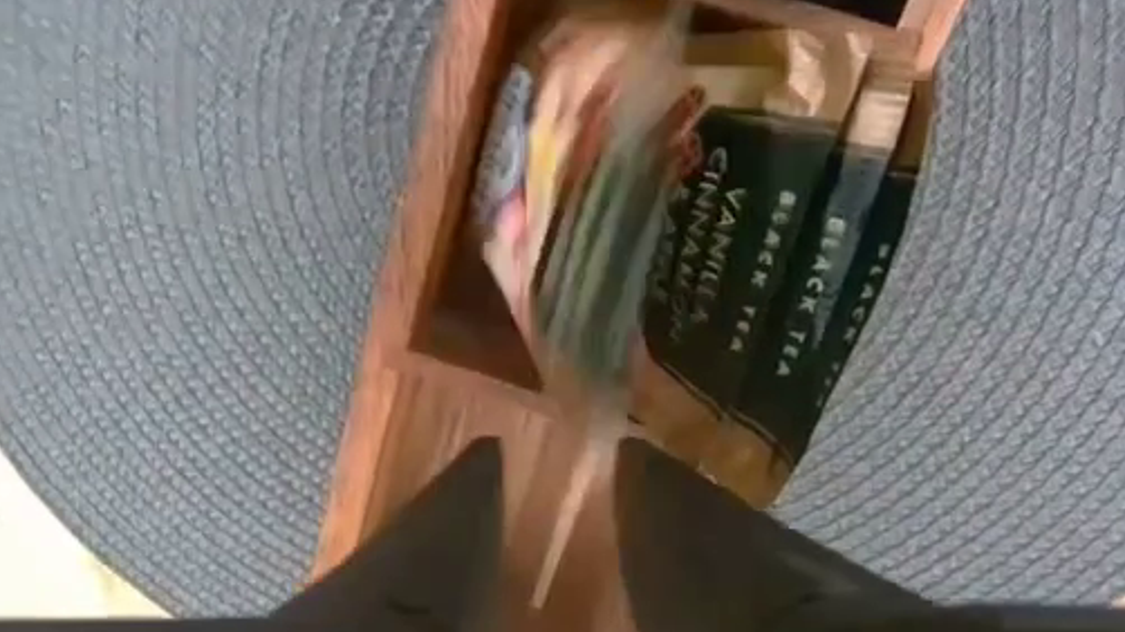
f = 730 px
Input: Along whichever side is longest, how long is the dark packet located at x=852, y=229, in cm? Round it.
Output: 5 centimeters.
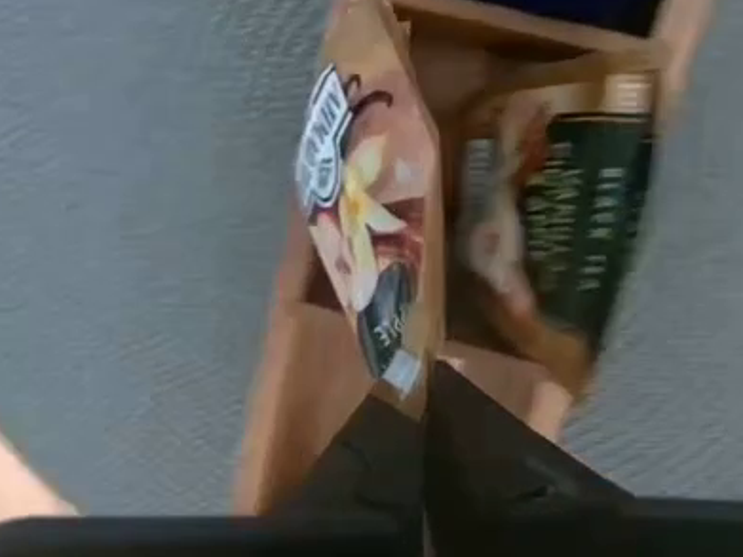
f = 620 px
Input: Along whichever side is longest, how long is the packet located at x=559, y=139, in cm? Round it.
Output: 6 centimeters.
